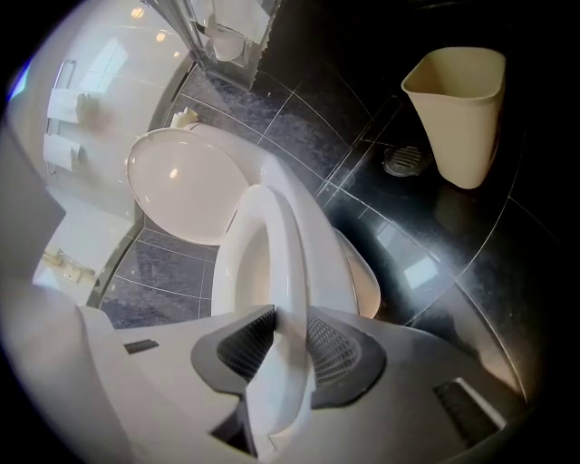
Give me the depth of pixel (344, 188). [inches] 24.1 inches
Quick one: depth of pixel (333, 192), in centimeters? 66.7 centimeters
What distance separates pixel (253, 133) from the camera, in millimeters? 482 millimeters
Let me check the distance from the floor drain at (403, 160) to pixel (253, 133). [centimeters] 61.3 centimeters
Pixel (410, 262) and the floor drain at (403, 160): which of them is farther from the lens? the floor drain at (403, 160)
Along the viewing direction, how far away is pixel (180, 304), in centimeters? 45.5 centimeters
